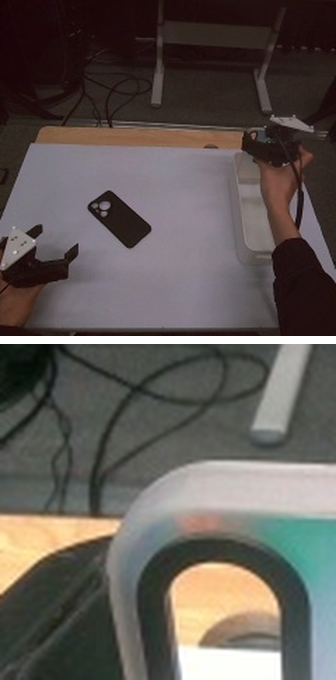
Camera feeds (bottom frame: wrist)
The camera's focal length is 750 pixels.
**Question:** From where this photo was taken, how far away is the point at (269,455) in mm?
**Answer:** 1449 mm.

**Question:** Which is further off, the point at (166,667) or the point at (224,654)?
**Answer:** The point at (224,654).

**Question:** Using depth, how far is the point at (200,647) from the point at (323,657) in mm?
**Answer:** 271 mm.

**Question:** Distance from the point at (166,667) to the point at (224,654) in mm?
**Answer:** 250 mm.

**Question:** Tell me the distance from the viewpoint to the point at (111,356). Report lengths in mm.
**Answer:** 1788 mm.

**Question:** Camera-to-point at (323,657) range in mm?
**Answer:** 74 mm.

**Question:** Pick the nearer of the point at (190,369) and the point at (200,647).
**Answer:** The point at (200,647).

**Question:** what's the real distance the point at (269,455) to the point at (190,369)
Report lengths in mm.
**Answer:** 355 mm.

